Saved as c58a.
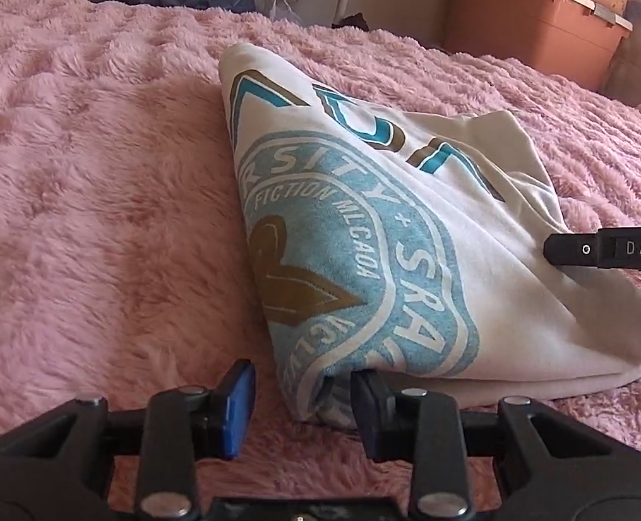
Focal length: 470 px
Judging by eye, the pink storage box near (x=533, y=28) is 1.172 m from the camera.
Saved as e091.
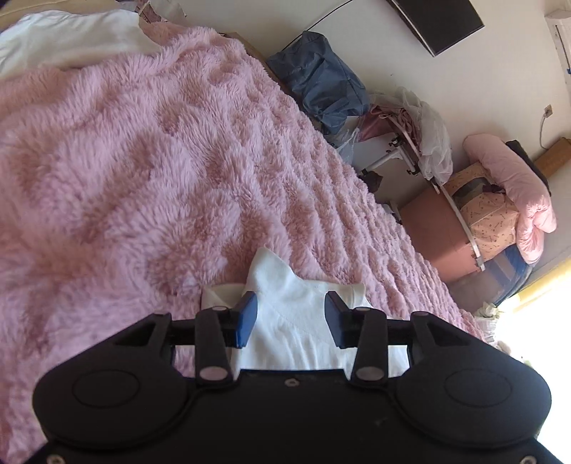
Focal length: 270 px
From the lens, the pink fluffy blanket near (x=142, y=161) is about 0.189 m away.
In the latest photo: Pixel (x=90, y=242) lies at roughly 0.130 m from the camera.
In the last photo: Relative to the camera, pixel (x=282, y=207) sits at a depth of 0.335 m.
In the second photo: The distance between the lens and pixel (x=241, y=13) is 1.014 m.
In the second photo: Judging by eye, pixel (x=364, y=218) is 0.663 m from the camera.
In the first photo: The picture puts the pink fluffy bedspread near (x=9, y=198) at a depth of 0.218 m.
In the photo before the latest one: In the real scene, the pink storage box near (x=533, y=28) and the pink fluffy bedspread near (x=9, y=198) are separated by 1.414 m, point to point.
